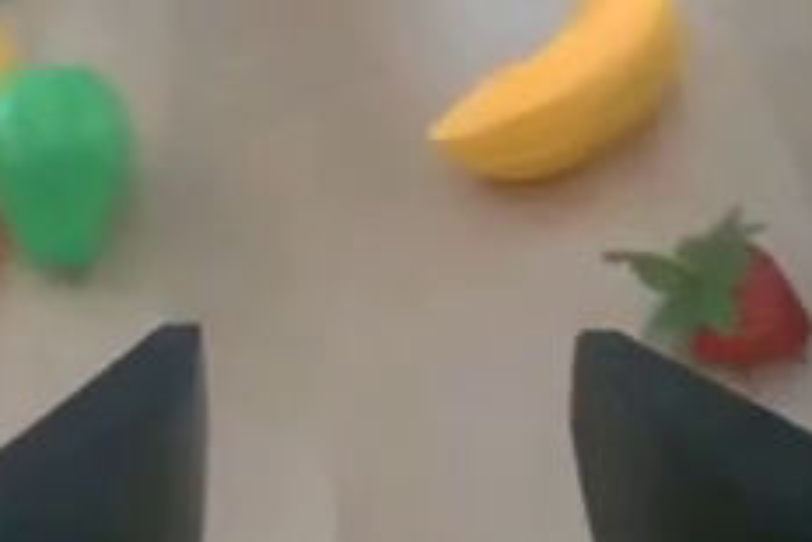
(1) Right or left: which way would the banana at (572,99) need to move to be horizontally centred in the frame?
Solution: Left.
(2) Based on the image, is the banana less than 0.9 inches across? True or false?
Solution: False.
